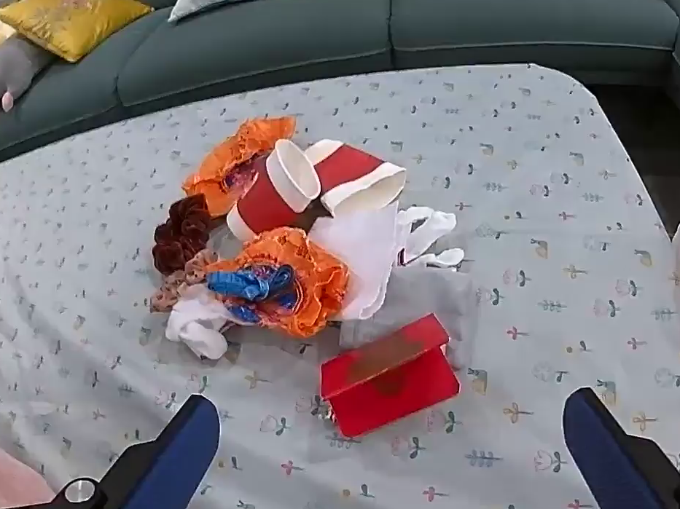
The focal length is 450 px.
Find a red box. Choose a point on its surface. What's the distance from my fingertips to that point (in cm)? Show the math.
Where the fingertips would meet: pixel (387, 383), depth ≈ 13.1 cm
Red box: pixel (359, 373), depth ≈ 28.7 cm
Forward = object depth - fingertip depth = 28.7 - 13.1 = 15.6 cm
Right of the fingertips ≈ -1.8 cm
Down from the fingertips ≈ 3.5 cm
Total distance = √(forward² + right² + down²) = √(15.6² + (-1.8)² + 3.5²) = 16.1 cm
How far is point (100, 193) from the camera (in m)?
0.509
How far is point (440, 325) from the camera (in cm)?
29.9
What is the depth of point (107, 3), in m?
1.065
